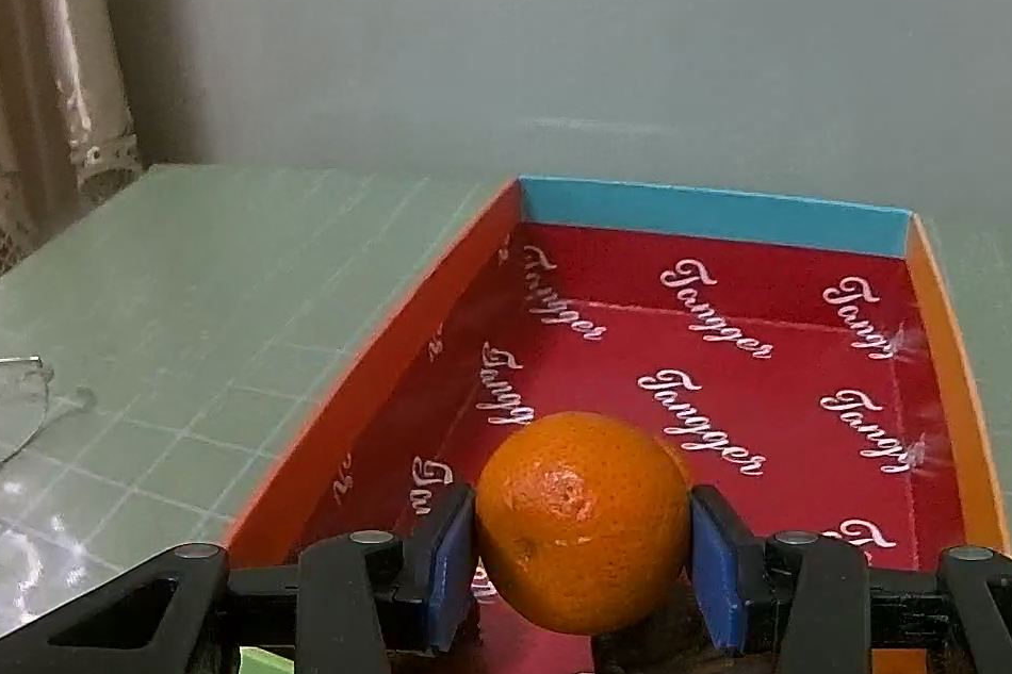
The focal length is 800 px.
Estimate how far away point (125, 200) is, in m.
0.484
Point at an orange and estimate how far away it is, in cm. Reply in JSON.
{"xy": [581, 496], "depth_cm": 12.8}
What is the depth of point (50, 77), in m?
0.503
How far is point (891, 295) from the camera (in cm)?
30.7
